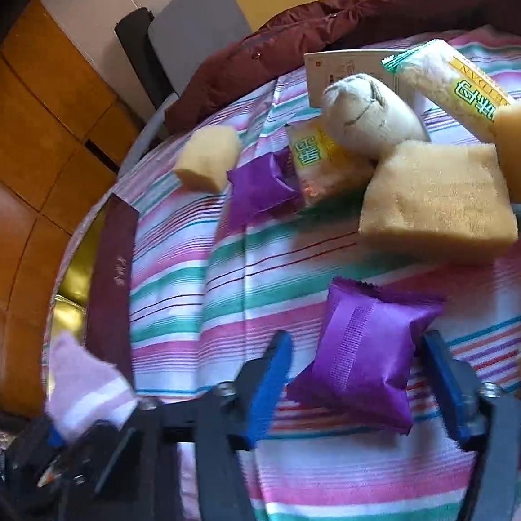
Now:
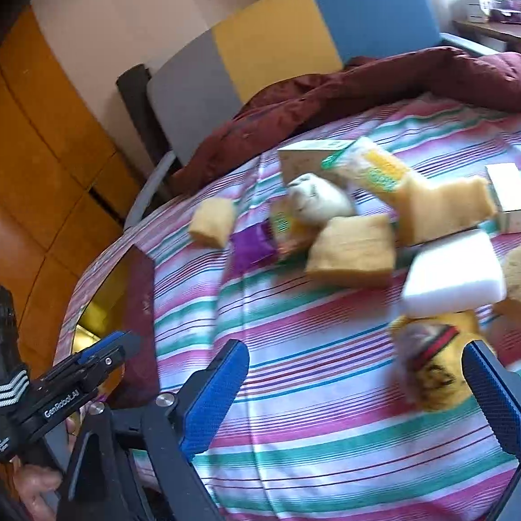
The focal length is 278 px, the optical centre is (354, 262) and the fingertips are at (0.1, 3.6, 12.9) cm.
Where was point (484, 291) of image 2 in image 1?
out of view
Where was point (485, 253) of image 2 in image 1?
out of view
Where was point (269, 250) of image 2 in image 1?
[289, 192]
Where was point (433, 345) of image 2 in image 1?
out of view
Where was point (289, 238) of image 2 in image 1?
[323, 172]
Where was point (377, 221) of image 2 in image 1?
[482, 156]
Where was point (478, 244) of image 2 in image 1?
out of view
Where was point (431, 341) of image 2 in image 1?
out of view
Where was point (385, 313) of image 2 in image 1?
[488, 309]
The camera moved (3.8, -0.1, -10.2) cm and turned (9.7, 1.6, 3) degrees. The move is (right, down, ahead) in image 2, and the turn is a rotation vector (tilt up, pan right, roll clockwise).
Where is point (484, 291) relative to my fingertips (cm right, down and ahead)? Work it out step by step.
In image 1: out of view, so can't triangulate
Estimated depth ≈ 13.5 cm
Right of the camera ≈ 6.9 cm
Down from the camera ≈ 1.6 cm
From the fingertips = (right, down, depth) − fingertips = (6.9, 1.6, 13.5) − (0.1, 3.6, 12.9) = (6.8, -2.0, 0.6) cm
Would the fingertips close on that exact spot? no
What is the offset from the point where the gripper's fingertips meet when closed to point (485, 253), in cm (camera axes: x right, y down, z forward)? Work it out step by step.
In image 1: out of view, so can't triangulate
Estimated depth ≈ 16.0 cm
Right of the camera ≈ 8.2 cm
Down from the camera ≈ -0.6 cm
From the fingertips = (right, down, depth) − fingertips = (8.2, -0.6, 16.0) − (0.1, 3.6, 12.9) = (8.1, -4.2, 3.1) cm
Would the fingertips close on that exact spot? no
